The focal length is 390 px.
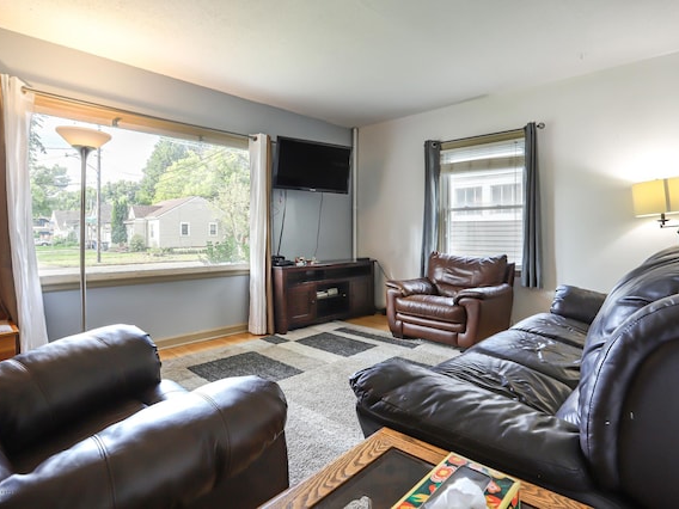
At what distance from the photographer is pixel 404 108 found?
4.65m

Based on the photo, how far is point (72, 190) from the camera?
3.10 metres

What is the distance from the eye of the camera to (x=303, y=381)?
9.06 feet

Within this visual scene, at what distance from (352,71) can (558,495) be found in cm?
350

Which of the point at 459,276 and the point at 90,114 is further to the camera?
the point at 459,276

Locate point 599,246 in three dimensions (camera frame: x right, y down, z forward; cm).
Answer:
(241, -7, 368)

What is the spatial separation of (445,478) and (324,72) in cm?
350

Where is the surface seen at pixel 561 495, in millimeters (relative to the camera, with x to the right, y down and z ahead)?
(444, 484, 794)

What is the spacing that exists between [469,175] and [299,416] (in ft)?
11.2

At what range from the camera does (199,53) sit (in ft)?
10.2

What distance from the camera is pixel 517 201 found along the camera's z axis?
4193mm

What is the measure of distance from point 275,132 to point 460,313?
285 cm

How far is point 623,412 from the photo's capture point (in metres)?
0.76

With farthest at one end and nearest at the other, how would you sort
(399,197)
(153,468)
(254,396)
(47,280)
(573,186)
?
1. (399,197)
2. (573,186)
3. (47,280)
4. (254,396)
5. (153,468)

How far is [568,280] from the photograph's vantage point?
3.85 metres

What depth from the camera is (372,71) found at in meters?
3.54

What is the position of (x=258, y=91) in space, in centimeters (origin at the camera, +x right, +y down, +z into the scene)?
(-83, -168, 395)

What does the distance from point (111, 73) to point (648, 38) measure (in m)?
4.29

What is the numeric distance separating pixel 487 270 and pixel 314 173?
218 centimetres

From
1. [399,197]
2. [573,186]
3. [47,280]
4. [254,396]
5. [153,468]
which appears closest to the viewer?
[153,468]

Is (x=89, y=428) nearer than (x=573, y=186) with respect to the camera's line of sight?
Yes

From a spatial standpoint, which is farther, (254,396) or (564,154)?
(564,154)

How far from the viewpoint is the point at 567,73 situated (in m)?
3.69
